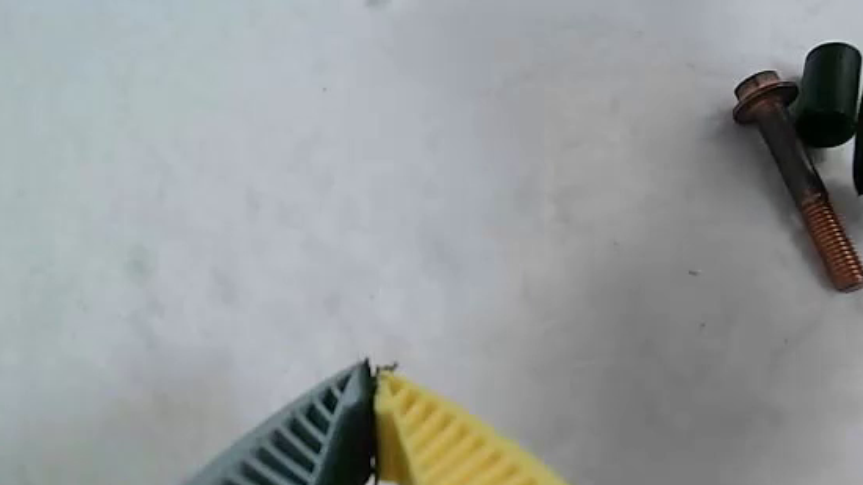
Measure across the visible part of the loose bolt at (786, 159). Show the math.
Real size ≈ 7.7 cm
Edges: (755, 74), (836, 290)
Size in the image = √((836 − 755)² + (290 − 74)²) = 231 px
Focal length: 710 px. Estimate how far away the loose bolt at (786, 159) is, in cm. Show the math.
Depth = focal length × real size / size in the image = 710 × 7.7 / 231 = 23.7 cm
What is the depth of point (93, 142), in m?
0.241
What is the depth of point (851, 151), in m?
0.243
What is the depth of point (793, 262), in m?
0.222
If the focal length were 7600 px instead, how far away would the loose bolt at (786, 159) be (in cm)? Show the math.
Depth = focal length × real size / size in the image = 7600 × 7.7 / 231 = 253.3 cm
